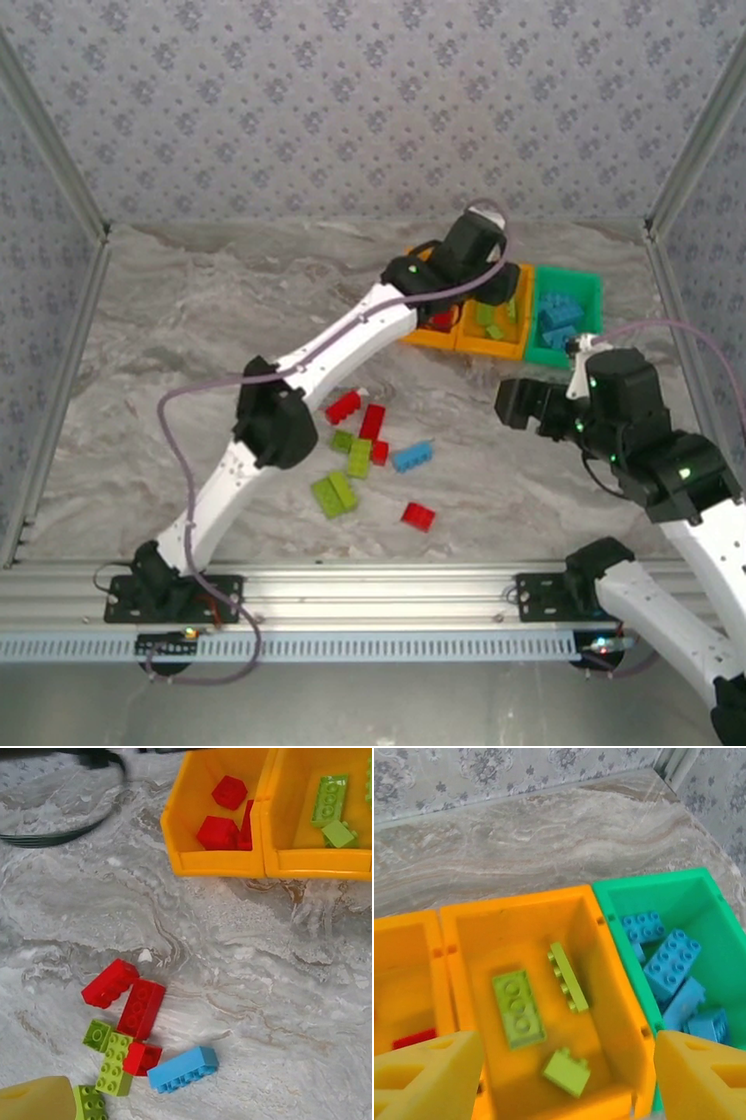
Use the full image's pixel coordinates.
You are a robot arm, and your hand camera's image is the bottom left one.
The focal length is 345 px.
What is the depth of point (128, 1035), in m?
0.379
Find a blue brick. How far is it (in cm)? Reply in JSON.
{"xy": [183, 1069], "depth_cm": 32.8}
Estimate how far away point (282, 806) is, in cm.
35.2
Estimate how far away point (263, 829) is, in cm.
33.6
